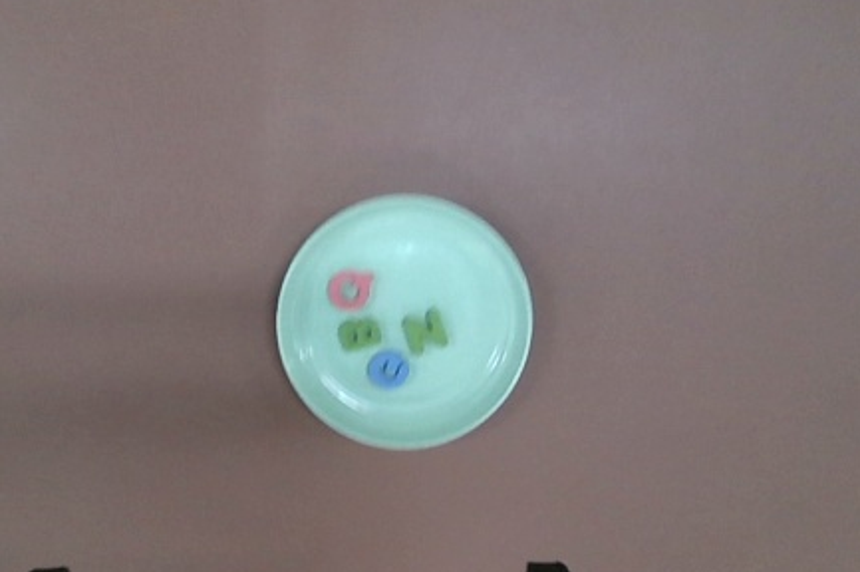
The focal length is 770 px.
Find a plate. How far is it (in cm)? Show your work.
Pixel: (406, 296)
Opposite edges: (277, 321), (531, 321)
Span in the image = 531 − 277 = 254 px
True span ≈ 19.7 cm
Depth = focal length × true span ÷ span in the image = 770 × 19.7 ÷ 254 = 59.7 cm
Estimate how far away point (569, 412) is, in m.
0.622
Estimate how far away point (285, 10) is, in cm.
58.9
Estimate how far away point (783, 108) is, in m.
0.577
